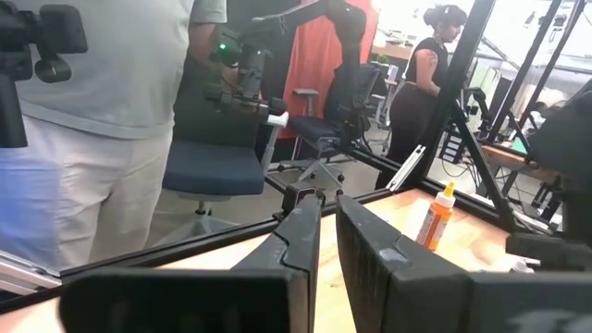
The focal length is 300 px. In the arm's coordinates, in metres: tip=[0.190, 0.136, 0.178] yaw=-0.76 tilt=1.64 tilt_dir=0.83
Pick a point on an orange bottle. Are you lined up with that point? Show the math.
Orange bottle: at (438, 215)
Going straight down, the gripper lands: below the picture
Offset right in the picture: about 0.228 m
Offset up in the picture: about 0.306 m
Picture right, in the arm's axes = (cos(yaw), sin(yaw)) = (cos(-0.76), sin(-0.76)) = (0.725, -0.689)
Picture up, in the arm's axes = (-sin(yaw), cos(yaw)) = (0.689, 0.725)
Move = offset right * picture right + offset up * picture up = 0.228 * (0.725, -0.689) + 0.306 * (0.689, 0.725) = (0.376, 0.065) m
Target = tip + move = (0.190, 0.136) + (0.376, 0.065) = (0.566, 0.201) m
Length of the move = sqrt(0.376^2 + 0.065^2) = 0.382 m
Lined up (within 0.02 m)? 0.382 >= 0.02, so no
